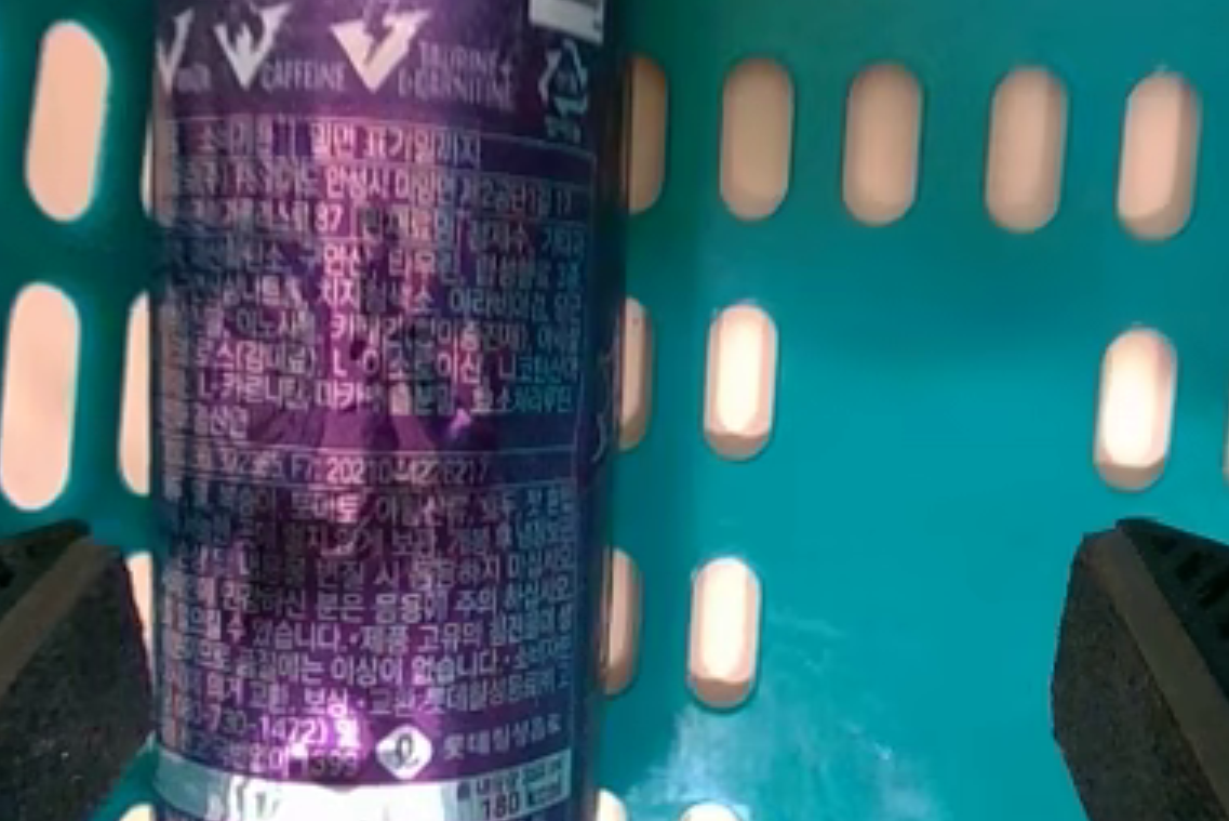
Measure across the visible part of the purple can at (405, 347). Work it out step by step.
Actual size ≈ 5.3 cm
Endpoints: (157, 339), (614, 354)
Size in pixels = √((614 − 157)² + (354 − 339)²) = 457 px
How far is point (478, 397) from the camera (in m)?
0.14
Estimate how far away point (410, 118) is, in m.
0.13
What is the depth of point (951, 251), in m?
0.18
